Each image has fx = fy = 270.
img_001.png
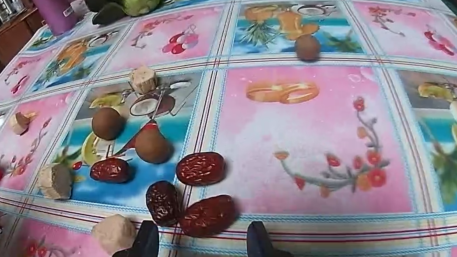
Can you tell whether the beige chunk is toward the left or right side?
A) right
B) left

B

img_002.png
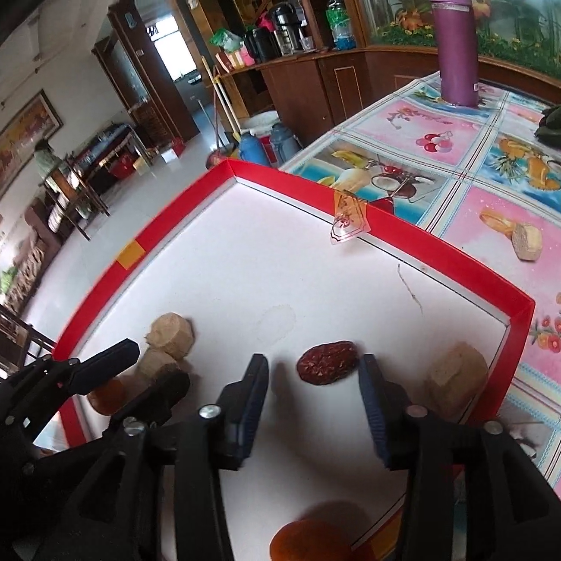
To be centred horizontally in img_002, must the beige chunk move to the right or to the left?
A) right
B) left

B

